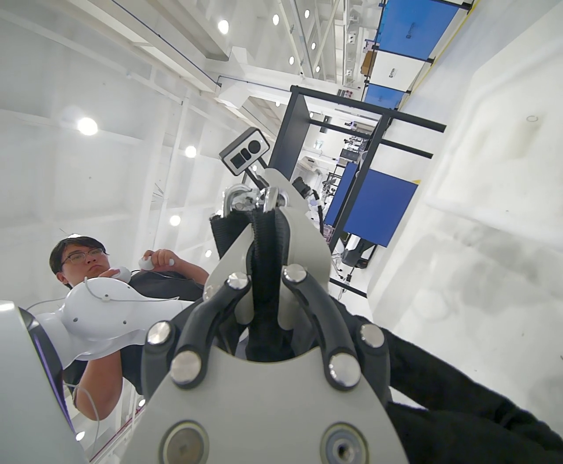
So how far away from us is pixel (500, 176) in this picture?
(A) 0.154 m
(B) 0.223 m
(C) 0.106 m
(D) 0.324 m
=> B
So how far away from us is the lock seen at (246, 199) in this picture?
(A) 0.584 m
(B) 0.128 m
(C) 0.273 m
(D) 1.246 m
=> B
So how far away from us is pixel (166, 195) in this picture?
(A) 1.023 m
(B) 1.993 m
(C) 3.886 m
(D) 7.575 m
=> C
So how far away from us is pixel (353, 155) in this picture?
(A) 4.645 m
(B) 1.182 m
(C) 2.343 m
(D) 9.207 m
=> A
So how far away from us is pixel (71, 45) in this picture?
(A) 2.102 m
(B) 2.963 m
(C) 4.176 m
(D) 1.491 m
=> A
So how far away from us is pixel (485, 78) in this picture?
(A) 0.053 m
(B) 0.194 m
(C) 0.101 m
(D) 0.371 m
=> D
